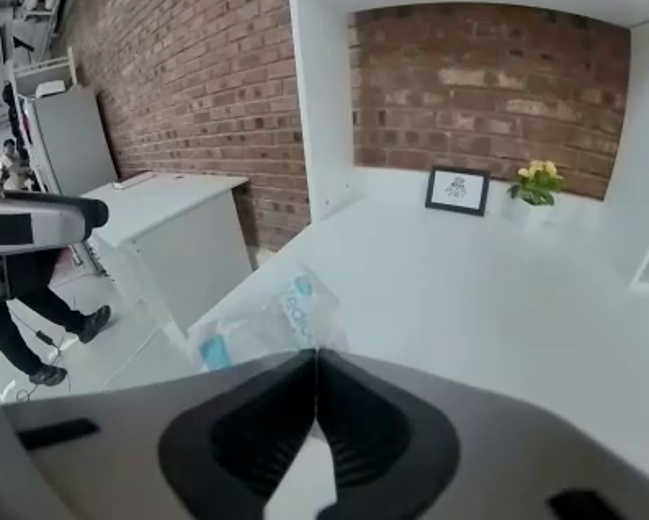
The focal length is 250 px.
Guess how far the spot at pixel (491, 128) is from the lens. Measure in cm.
Around 52.5 cm.
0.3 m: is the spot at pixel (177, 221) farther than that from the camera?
Yes.
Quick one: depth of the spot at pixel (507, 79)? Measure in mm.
Around 435 mm.
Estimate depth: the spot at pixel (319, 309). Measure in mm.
Around 131 mm.
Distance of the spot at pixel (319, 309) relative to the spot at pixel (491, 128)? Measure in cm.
Around 69.8 cm.
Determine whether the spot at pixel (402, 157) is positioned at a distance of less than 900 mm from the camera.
Yes.
